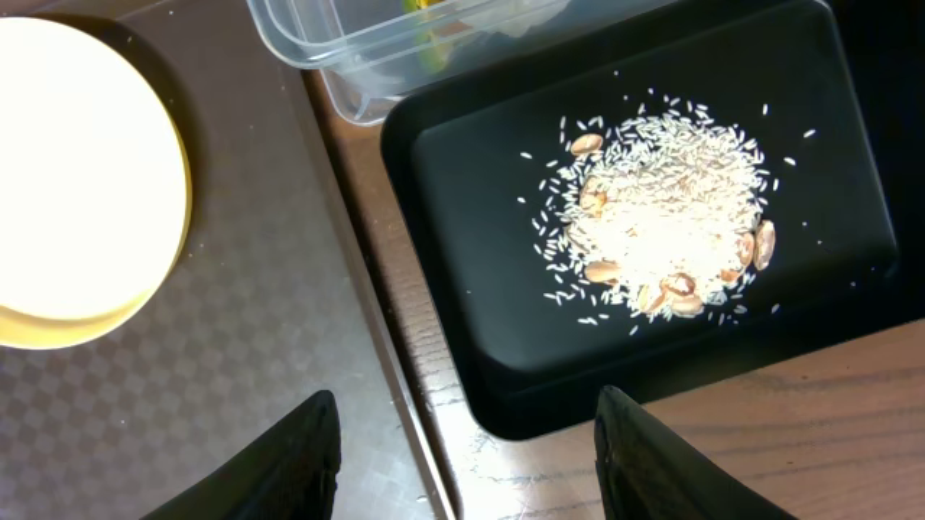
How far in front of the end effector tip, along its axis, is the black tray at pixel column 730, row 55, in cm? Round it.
21

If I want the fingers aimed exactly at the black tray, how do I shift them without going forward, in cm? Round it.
15 right, 7 up

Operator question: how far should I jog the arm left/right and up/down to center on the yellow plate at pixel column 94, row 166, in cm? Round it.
22 left, 1 up

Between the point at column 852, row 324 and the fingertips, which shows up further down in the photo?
the fingertips

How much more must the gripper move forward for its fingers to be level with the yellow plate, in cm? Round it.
20

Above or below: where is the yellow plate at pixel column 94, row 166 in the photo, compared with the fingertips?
above

